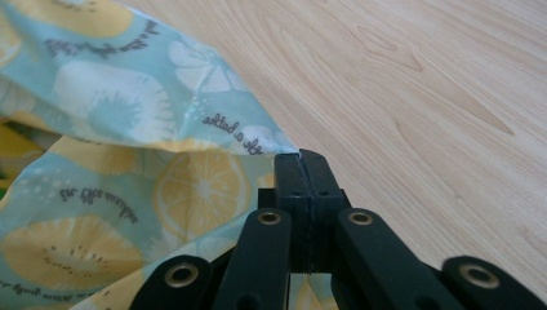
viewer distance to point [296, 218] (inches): 3.1
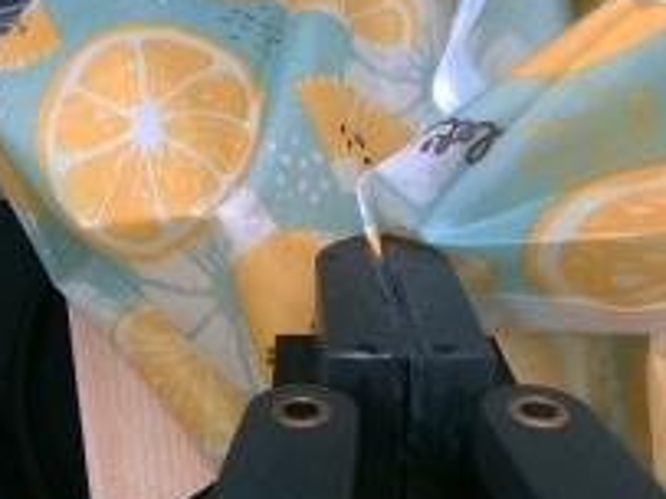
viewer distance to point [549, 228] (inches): 3.8
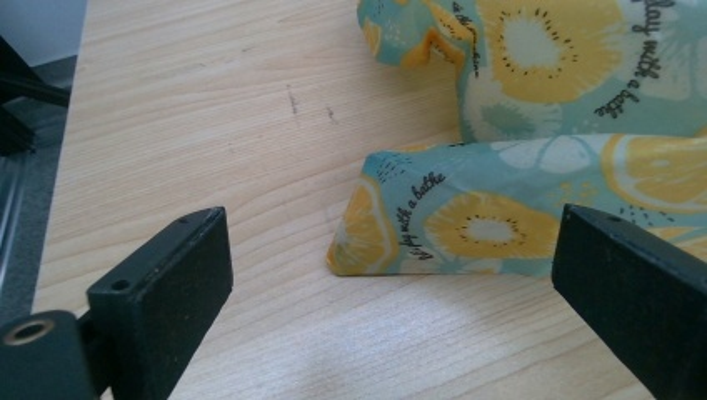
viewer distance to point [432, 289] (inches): 6.2
